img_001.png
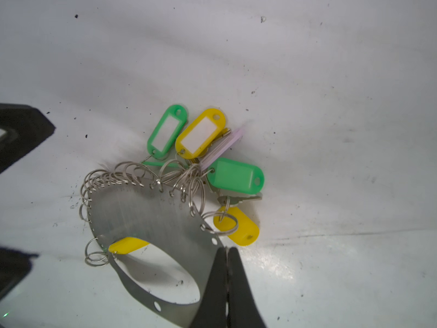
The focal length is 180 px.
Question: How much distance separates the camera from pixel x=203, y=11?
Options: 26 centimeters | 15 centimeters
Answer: 15 centimeters

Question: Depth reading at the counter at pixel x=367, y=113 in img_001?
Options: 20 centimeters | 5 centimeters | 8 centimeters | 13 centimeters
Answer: 13 centimeters

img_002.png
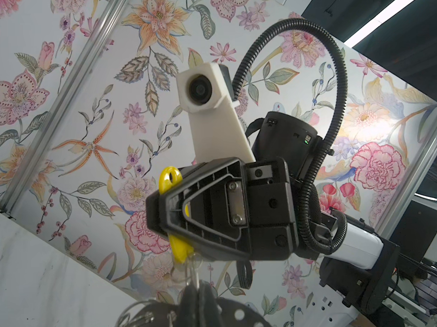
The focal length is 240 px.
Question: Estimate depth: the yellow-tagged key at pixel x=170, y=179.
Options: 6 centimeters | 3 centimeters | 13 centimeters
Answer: 13 centimeters

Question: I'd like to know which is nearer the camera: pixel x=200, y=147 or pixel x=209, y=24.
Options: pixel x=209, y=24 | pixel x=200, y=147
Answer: pixel x=200, y=147

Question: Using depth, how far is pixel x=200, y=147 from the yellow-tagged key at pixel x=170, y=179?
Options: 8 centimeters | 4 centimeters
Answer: 8 centimeters

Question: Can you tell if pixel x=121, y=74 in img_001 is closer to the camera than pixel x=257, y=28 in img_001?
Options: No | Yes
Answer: No

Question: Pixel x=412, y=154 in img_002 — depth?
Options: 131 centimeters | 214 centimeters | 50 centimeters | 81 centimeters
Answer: 81 centimeters

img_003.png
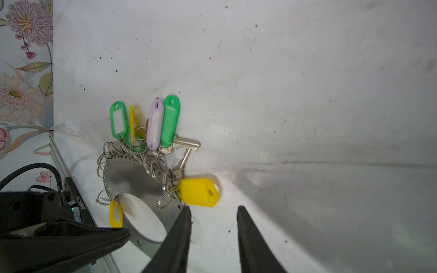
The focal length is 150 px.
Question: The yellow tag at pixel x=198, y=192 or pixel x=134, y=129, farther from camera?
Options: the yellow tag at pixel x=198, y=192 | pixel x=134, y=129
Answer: pixel x=134, y=129

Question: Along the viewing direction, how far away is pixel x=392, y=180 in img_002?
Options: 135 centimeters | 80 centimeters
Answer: 80 centimeters

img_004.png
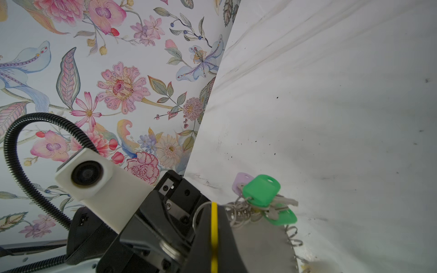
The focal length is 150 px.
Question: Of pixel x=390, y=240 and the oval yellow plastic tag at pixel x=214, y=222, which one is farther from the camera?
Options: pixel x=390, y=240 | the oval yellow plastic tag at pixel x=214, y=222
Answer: pixel x=390, y=240

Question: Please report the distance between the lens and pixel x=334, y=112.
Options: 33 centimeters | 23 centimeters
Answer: 23 centimeters

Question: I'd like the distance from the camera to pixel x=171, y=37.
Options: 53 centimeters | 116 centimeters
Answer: 53 centimeters

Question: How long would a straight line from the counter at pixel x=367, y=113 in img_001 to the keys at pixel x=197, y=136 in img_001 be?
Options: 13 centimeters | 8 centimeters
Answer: 13 centimeters

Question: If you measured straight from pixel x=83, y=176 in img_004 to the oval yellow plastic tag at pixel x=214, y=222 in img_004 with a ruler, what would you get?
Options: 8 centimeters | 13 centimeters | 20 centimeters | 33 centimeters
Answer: 13 centimeters

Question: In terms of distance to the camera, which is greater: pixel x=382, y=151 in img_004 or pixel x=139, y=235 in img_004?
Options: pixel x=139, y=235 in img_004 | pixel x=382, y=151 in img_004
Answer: pixel x=382, y=151 in img_004

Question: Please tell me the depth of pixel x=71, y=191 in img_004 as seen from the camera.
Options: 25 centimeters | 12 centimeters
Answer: 12 centimeters

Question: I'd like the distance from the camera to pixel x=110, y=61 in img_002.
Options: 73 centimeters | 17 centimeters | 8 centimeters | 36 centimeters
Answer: 73 centimeters

